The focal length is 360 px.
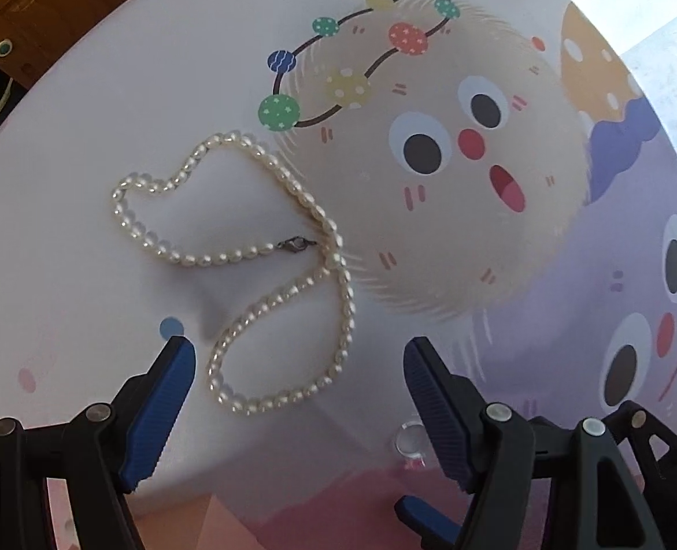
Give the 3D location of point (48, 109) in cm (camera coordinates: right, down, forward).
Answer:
(-14.2, -7.9, 11.7)

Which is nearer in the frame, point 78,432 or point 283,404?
point 78,432

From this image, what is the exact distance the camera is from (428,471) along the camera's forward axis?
0.15 metres

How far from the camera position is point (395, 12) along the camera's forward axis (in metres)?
0.14

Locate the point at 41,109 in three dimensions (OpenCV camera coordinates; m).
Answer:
(-0.147, -0.080, 0.116)

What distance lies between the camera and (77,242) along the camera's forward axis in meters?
0.12

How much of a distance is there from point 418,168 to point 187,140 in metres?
0.10

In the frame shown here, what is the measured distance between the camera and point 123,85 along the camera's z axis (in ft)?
0.41

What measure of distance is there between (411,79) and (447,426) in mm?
143

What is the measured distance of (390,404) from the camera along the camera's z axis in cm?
14.6

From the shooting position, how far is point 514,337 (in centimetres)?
15.5

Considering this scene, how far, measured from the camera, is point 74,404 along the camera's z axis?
0.408 feet

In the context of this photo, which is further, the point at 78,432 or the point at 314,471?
the point at 314,471

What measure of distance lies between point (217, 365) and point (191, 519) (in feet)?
0.24

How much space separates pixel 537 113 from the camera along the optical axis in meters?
0.16

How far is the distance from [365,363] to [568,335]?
114mm
